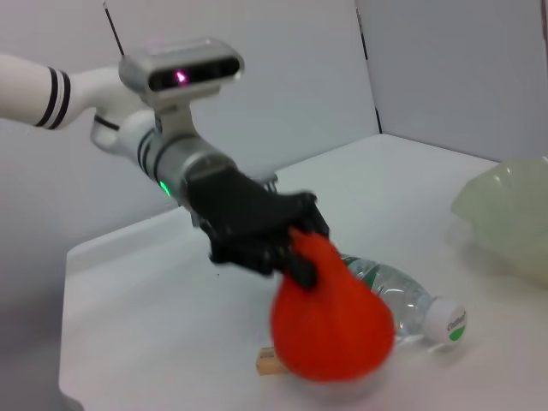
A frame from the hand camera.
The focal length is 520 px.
Operator: Assess if point (276, 382) is at a larger distance from the camera than point (61, 317). Format: JSON
Robot: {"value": false}
Operator: What distance is the bottle @ (402, 298) from the camera at in centimetres? Format: JSON
Robot: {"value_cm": 41.2}
Operator: What's the spatial distance between point (276, 382) and point (241, 219) in centimetres? Format: JSON
Robot: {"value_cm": 14.5}
Operator: Point (32, 380) is how far from the camera in centimetres? Format: JSON
Robot: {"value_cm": 92.8}
Operator: How far would I have to move to get from the bottle @ (402, 298) to point (432, 63) in a straight line in centimetres? Format: JSON
Robot: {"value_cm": 47.6}
Operator: Checking: how far is point (241, 219) from my camera right now in centimetres? Format: JSON
Robot: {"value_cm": 38.0}
Operator: Where along the depth axis is point (62, 30), counting from the camera in centimetres? Format: JSON
Robot: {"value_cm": 78.4}
Operator: What's the depth to point (174, 214) in centimetres? Format: JSON
Robot: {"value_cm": 87.2}
